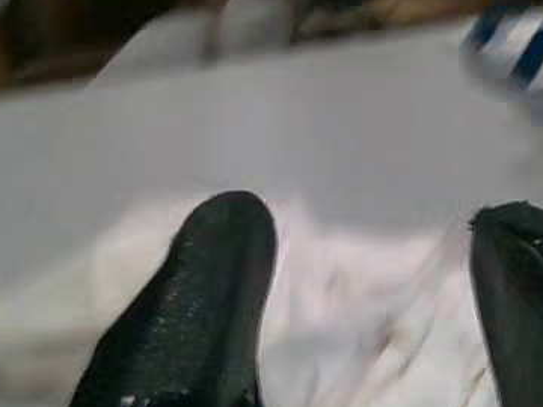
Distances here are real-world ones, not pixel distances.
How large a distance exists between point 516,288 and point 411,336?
239mm

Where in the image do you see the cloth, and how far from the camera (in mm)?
(361,354), 297 mm

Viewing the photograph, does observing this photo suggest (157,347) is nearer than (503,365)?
Yes

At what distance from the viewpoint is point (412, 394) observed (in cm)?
28.0

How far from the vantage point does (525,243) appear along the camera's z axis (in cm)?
7.9

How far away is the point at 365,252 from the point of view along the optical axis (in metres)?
0.371

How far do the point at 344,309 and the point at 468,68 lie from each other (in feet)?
1.279

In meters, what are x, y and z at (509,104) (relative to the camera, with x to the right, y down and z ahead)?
(0.212, -0.088, 0.529)

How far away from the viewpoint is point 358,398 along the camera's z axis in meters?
0.278

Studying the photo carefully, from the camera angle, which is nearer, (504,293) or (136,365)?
(136,365)

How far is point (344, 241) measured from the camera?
0.382 metres

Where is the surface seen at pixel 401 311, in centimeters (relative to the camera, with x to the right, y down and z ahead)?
(7.0, 5.7, 32.5)

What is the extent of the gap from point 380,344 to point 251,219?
231 mm

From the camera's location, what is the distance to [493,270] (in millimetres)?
90

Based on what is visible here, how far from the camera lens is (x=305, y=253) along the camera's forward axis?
14.50 inches

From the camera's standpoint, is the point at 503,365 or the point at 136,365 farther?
the point at 503,365

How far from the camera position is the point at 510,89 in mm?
555
